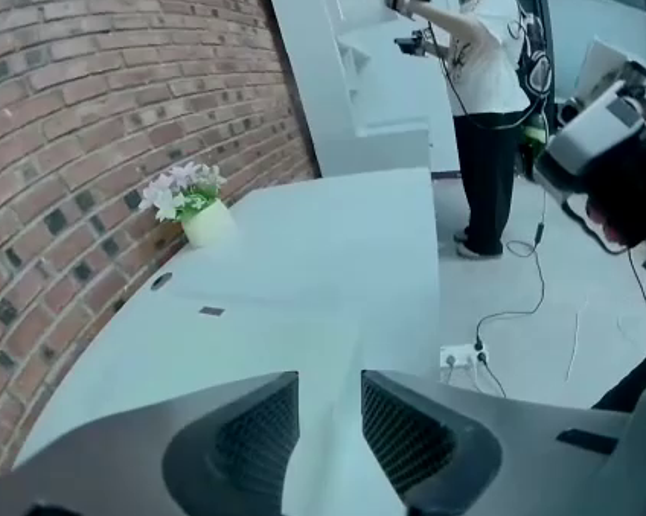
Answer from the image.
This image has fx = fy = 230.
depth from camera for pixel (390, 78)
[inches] Maybe 65.7 in.
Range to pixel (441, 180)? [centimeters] I'd estimate 216.9 cm.
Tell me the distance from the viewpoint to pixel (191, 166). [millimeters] That's 474 mm.
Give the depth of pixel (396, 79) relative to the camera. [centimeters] The depth is 166.6 cm.
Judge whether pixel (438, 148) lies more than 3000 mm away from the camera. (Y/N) N
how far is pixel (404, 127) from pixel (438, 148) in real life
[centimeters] That's roughly 125.9 cm.
